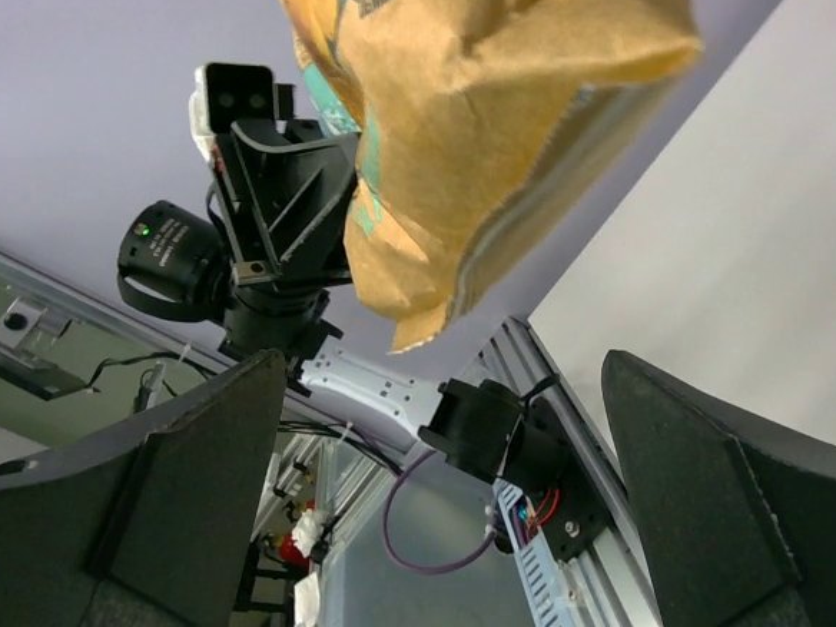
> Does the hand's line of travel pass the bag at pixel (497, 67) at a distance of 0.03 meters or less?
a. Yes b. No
b
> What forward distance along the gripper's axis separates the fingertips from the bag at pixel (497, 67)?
0.016 meters
